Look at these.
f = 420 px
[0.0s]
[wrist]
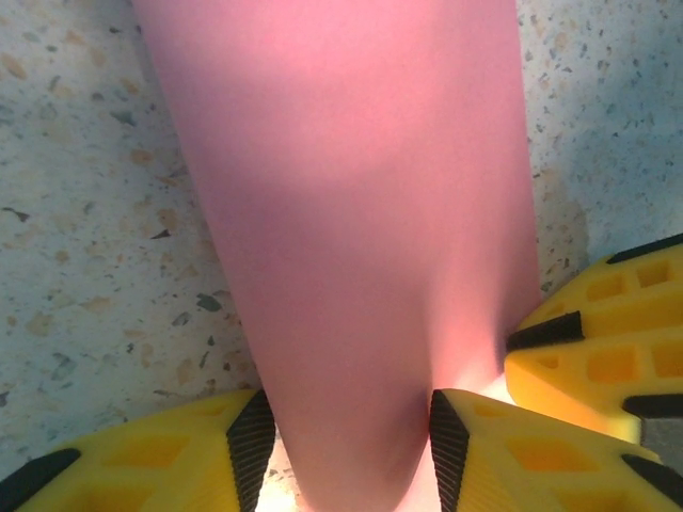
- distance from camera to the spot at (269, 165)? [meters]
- 0.077 m
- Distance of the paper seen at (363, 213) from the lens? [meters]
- 0.088 m
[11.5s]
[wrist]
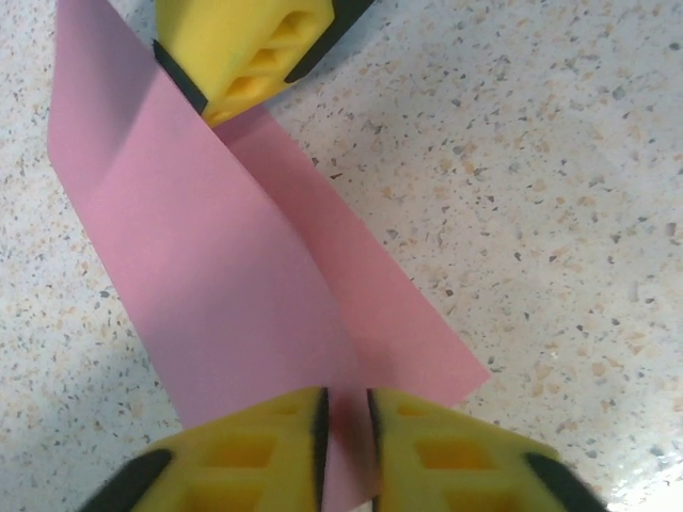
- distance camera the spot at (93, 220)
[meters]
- 0.174 m
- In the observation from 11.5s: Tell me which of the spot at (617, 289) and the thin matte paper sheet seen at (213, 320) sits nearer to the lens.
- the spot at (617, 289)
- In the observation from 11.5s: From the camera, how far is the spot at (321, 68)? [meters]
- 0.151 m
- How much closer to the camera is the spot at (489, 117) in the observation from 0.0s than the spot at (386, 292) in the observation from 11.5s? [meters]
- 0.031 m
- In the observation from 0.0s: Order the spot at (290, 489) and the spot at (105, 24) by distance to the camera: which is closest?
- the spot at (105, 24)
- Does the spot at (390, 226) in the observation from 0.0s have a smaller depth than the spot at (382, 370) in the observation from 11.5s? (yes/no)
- yes
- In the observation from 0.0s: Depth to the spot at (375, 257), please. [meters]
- 0.091 m
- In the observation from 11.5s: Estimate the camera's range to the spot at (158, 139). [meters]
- 0.128 m
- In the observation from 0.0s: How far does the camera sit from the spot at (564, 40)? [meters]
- 0.106 m
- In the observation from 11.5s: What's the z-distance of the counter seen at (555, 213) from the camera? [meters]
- 0.117 m
